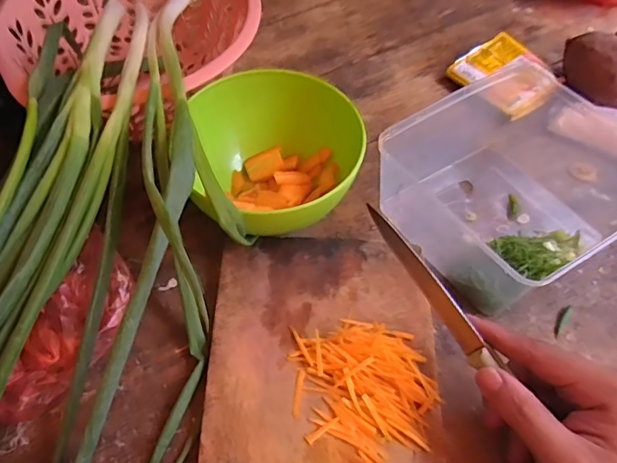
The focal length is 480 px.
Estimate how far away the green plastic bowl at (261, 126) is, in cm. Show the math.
Edge pixels: (237, 73), (314, 225)
Real span ≈ 14.9 cm
Span in pixels = √((314 − 237)² + (225 − 73)²) = 170 px
Distance = focal length × real span / span in pixels = 480 × 14.9 / 170 = 42.1 cm
